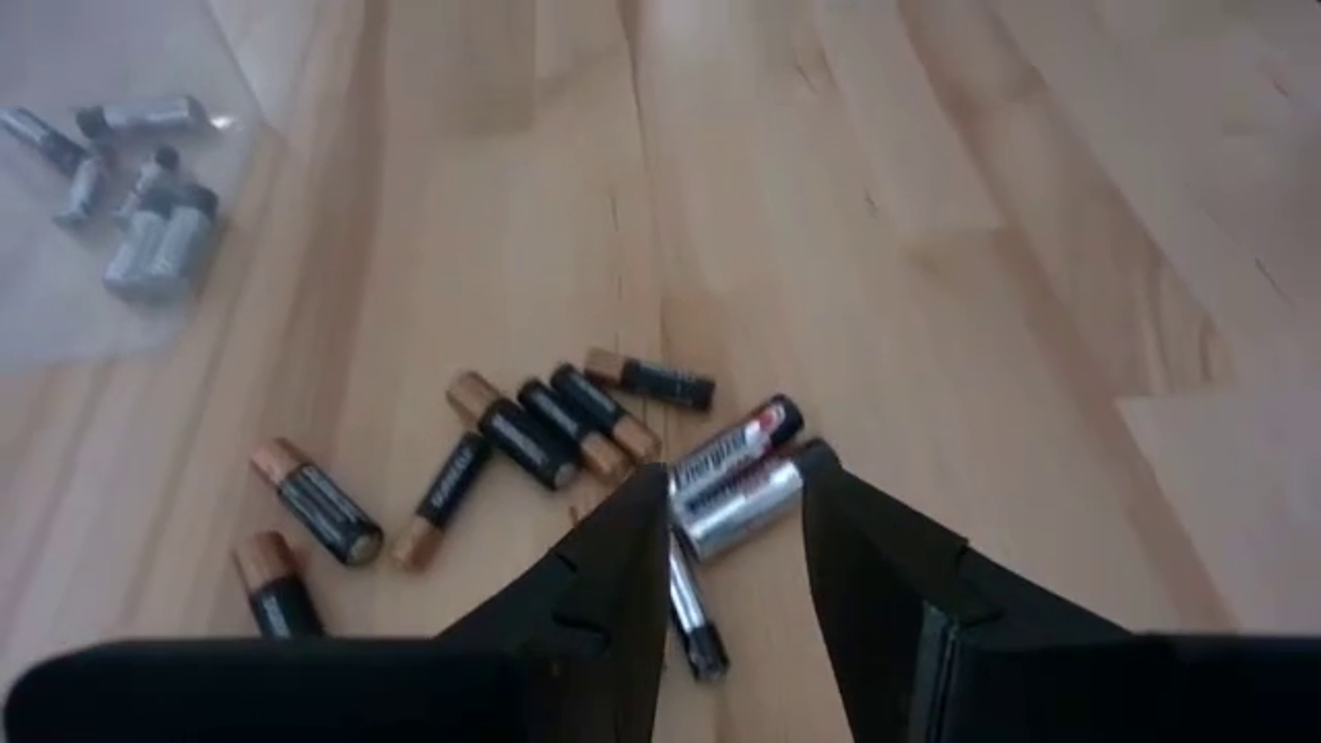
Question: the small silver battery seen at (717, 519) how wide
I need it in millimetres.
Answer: 14 mm

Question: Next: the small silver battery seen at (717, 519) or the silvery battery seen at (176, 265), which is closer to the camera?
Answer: The small silver battery

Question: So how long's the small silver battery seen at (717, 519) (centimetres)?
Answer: 4.9 cm

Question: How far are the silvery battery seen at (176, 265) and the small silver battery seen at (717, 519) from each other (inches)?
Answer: 8.8 in

